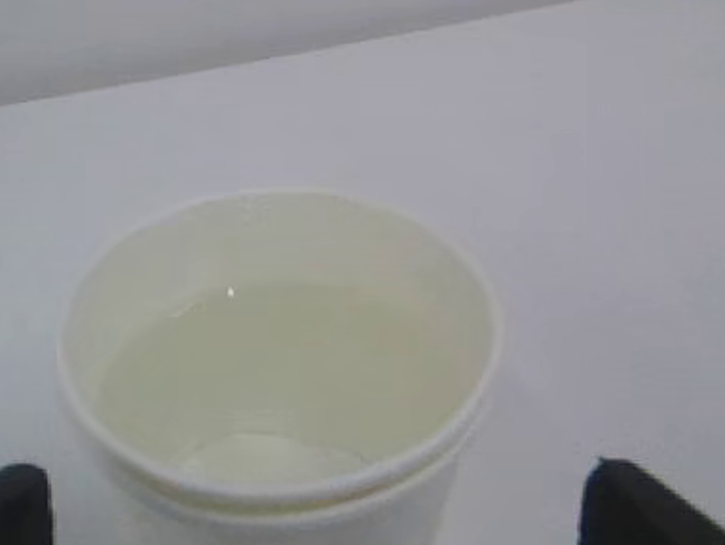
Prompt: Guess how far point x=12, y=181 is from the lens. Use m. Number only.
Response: 0.32

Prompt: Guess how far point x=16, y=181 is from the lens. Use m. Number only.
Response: 0.32

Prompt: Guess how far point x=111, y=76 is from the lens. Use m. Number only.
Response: 0.40

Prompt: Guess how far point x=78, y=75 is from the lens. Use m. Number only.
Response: 0.39

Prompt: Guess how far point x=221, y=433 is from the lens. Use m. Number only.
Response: 0.24

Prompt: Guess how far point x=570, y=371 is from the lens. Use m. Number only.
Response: 0.26

